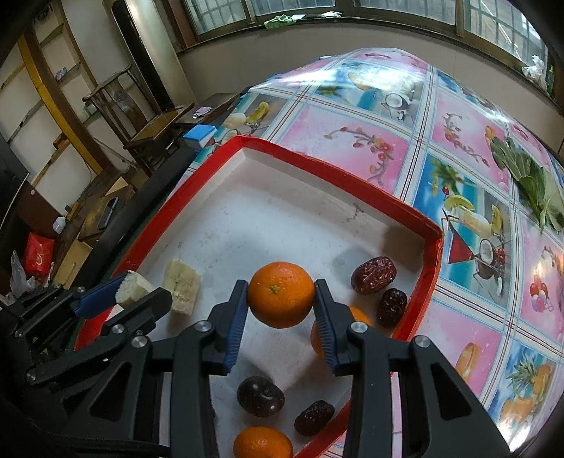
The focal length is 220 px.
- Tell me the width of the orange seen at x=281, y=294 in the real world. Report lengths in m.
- roughly 0.033 m
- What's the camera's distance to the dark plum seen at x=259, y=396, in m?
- It's roughly 0.094 m from the lens.
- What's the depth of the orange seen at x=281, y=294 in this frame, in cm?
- 9.7 cm or so.
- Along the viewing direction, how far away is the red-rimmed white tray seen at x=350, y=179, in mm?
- The red-rimmed white tray seen at x=350, y=179 sits about 147 mm away.
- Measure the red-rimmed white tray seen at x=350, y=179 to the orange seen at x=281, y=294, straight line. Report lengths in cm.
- Around 9.7 cm.
